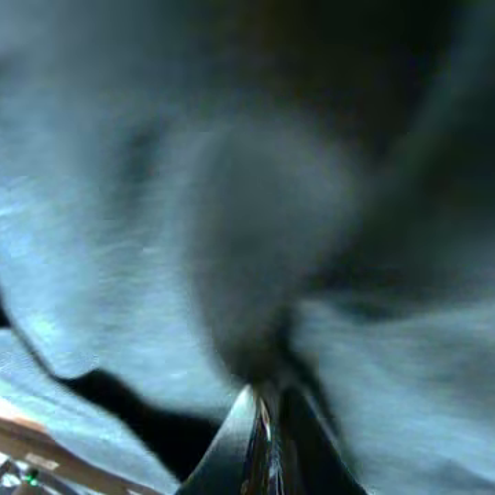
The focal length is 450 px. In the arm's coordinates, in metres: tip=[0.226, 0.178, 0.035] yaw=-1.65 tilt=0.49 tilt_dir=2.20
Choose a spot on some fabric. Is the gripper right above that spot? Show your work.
Fabric: pixel (246, 206)
Where the gripper would land: (314, 307)
Error right in the picture ≈ -0.020 m
Error up in the picture ≈ 0.023 m
Picture right, in the arm's axes = (cos(yaw), sin(yaw)) = (cos(-1.65), sin(-1.65)) = (-0.079, -0.997)
Picture up, in the arm's axes = (-sin(yaw), cos(yaw)) = (0.997, -0.079)
Move = error right × picture right + error up × picture up = -0.020 × (-0.079, -0.997) + 0.023 × (0.997, -0.079) = (0.025, 0.018) m
Target = tip + move = (0.226, 0.178) + (0.025, 0.018) = (0.251, 0.196) m
Length of the move = √(0.025² + 0.018²) = 0.031 m
Lined up (within 0.02 m)? 0.031 ≥ 0.02, so no
